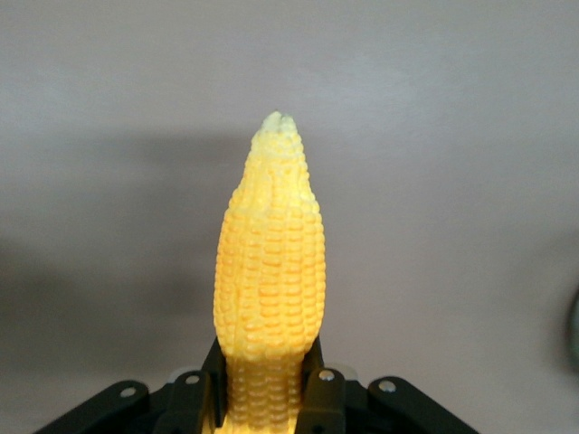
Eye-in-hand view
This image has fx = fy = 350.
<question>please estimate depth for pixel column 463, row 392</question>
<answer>0.428 metres.</answer>
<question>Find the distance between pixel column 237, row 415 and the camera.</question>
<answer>0.145 metres.</answer>
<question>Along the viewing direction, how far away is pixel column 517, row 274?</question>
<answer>0.384 metres.</answer>
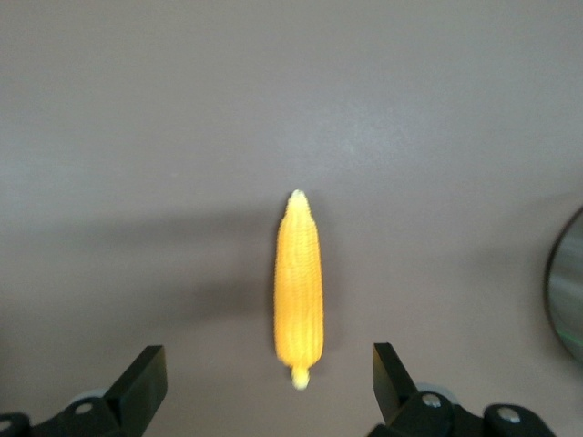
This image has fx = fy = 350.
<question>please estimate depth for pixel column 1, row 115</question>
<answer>0.349 metres.</answer>
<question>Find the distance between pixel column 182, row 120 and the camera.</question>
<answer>0.354 metres.</answer>
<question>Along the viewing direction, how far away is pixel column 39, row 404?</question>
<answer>0.387 metres.</answer>
